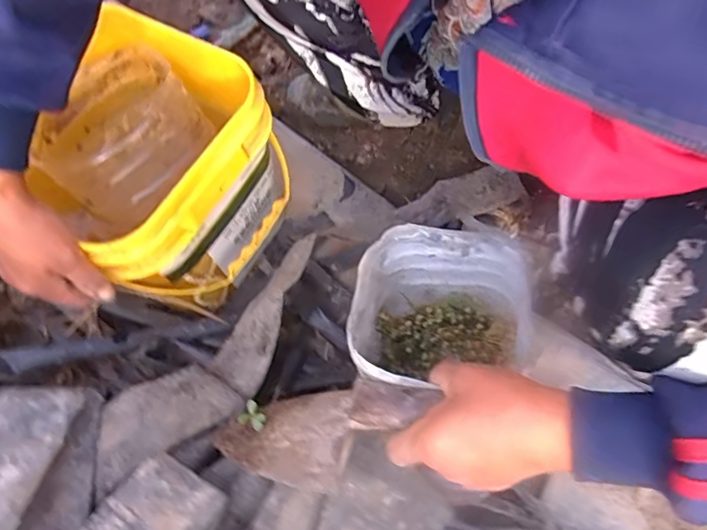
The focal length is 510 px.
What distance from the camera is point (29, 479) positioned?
393 mm

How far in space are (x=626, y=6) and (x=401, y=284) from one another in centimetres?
38.1

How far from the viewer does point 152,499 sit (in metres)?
0.387

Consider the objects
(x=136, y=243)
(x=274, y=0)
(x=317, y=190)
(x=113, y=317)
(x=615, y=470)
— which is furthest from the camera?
(x=317, y=190)

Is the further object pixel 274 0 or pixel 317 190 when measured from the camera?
pixel 317 190

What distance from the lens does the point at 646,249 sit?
9.40 inches

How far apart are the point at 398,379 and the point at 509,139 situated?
188 mm

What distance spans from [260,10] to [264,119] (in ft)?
0.377

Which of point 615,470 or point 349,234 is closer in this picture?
point 615,470

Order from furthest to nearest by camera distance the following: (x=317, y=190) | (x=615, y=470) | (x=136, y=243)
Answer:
(x=317, y=190) → (x=136, y=243) → (x=615, y=470)

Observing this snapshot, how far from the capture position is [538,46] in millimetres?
169

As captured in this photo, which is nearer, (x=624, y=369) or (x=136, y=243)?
(x=136, y=243)

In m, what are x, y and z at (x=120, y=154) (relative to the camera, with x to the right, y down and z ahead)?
(-0.209, -0.100, 0.475)

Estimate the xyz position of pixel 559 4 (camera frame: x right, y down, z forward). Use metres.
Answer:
(0.067, -0.085, 0.160)

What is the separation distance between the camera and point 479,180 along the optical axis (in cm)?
62.1

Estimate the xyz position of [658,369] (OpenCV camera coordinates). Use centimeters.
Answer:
(16.5, 5.7, 26.1)

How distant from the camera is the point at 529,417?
0.944 ft

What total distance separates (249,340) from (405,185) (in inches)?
11.93

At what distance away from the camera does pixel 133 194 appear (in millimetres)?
507

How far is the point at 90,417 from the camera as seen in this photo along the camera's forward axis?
1.443 feet

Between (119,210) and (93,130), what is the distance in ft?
0.398

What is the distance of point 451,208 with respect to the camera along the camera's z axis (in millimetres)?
595

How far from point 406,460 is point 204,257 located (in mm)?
304
